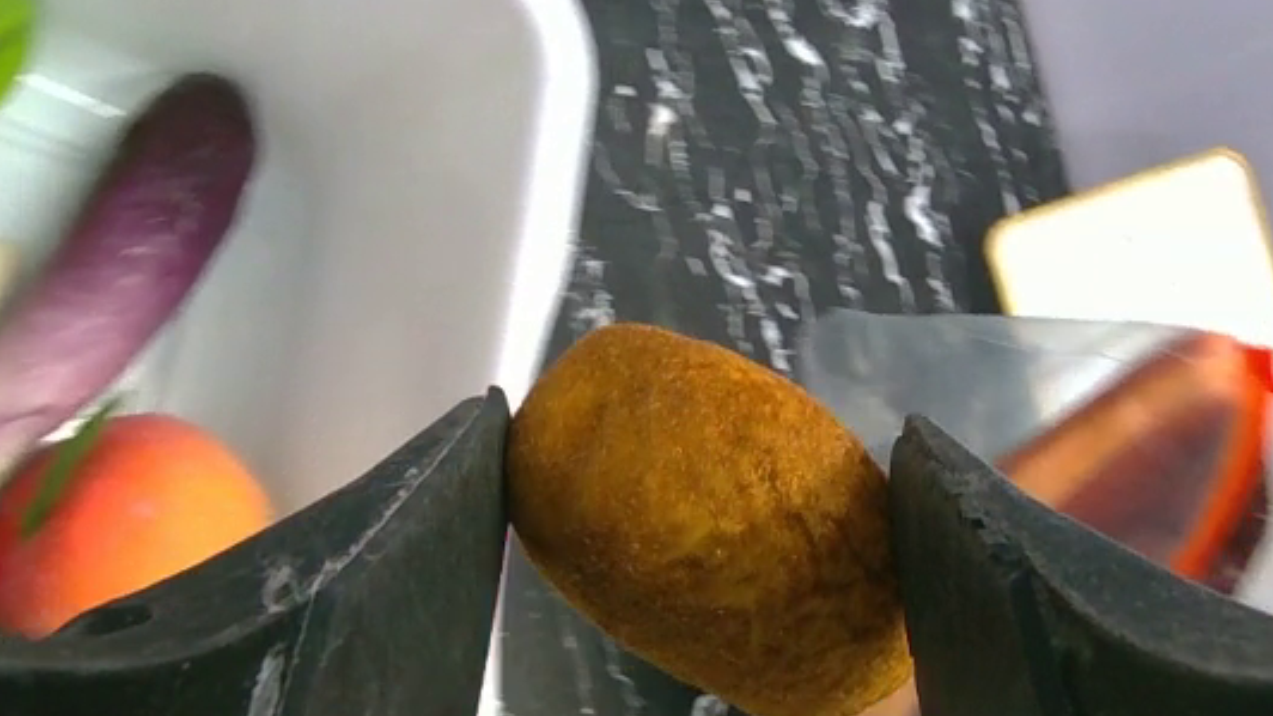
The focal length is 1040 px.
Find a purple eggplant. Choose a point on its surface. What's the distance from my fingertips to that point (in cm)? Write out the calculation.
Where the fingertips would meet: at (697, 423), depth ≈ 14.9 cm
Purple eggplant: at (142, 240), depth ≈ 30.5 cm
Ahead = object depth - fingertip depth = 30.5 - 14.9 = 15.6 cm
Right of the fingertips ≈ -16.7 cm
Down from the fingertips ≈ -3.4 cm
Straight-line distance = √(ahead² + right² + down²) = √(15.6² + (-16.7)² + (-3.4)²) = 23.1 cm
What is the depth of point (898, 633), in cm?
12.7
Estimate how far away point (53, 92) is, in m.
0.330
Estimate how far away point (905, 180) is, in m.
0.683
